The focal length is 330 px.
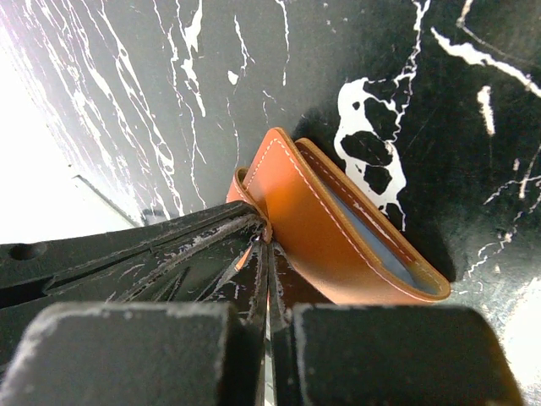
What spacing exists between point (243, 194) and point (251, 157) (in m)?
0.019

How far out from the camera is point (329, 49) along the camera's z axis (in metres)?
0.094

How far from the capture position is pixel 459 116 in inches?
3.09

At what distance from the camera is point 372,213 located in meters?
0.110

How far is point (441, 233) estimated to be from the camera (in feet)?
0.325

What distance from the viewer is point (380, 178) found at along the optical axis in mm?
105

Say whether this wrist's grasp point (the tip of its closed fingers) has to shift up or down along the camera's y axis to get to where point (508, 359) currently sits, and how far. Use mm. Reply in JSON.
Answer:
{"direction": "down", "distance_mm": 30}

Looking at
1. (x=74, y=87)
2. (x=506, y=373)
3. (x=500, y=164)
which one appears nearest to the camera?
(x=506, y=373)

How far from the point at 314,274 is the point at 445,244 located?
0.049m

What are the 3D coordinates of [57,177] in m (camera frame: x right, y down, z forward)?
(-0.371, -0.050, 0.563)

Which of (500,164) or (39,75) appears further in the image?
(39,75)

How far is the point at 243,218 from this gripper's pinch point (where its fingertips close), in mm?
25

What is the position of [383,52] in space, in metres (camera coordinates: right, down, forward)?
(0.028, -0.039, 0.084)

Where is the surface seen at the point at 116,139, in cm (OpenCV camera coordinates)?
(-13.6, -5.7, 28.3)

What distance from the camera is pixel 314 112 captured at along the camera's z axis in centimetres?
11.0

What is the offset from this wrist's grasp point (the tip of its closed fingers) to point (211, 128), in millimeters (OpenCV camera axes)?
(-29, -58, 12)

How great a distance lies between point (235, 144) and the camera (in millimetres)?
154

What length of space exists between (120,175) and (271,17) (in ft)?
0.917

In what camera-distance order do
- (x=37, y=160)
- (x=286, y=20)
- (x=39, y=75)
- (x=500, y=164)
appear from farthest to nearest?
(x=37, y=160) > (x=39, y=75) > (x=286, y=20) > (x=500, y=164)

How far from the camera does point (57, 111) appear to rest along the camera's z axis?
1.268ft

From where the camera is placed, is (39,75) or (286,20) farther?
(39,75)

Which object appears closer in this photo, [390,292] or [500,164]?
[500,164]

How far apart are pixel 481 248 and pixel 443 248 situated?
0.011 meters

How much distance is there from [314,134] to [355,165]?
18 millimetres

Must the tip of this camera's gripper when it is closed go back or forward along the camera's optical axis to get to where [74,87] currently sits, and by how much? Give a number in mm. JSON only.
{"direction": "forward", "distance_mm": 141}

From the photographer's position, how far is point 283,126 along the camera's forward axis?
125 millimetres

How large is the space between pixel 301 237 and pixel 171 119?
0.112 metres
